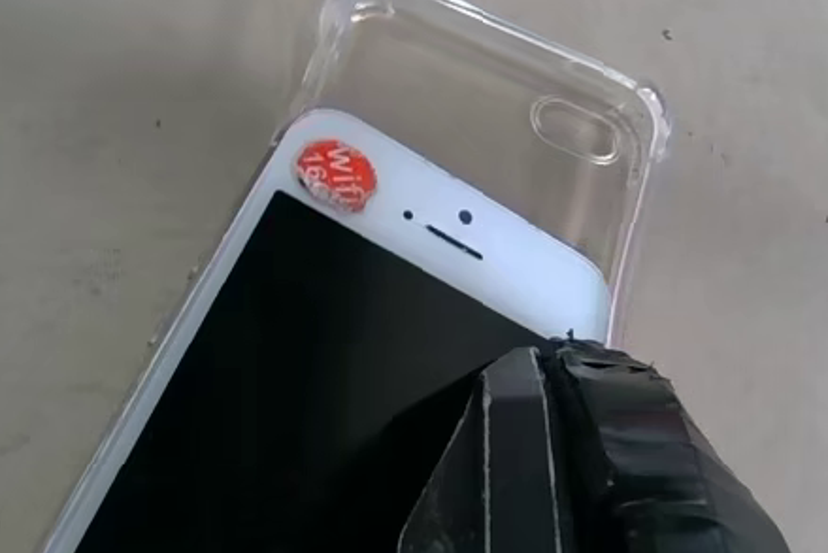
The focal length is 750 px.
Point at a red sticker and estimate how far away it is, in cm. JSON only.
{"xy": [334, 170], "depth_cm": 11.1}
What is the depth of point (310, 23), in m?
0.121
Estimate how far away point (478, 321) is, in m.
0.103
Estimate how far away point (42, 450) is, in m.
0.092
